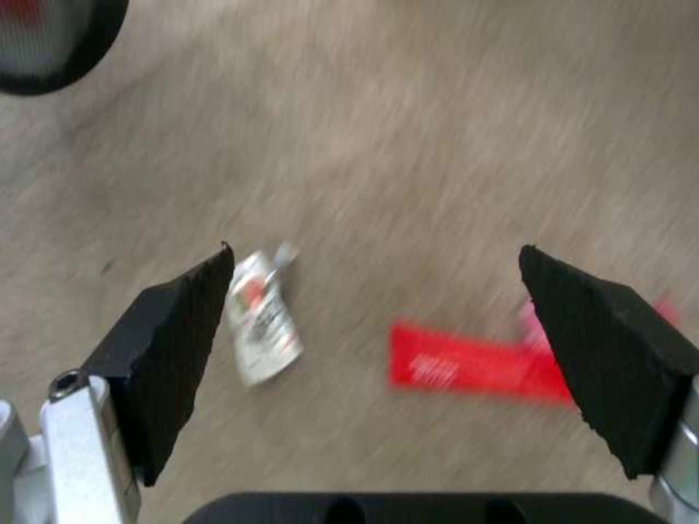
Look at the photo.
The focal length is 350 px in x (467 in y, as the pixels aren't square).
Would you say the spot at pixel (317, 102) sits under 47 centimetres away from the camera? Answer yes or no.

Yes.

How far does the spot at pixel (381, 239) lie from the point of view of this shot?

Roughly 31.4 centimetres.

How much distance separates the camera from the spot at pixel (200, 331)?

10.1 centimetres from the camera.

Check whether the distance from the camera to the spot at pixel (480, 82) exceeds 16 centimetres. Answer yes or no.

Yes.

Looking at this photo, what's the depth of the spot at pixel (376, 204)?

Approximately 32.6 centimetres.

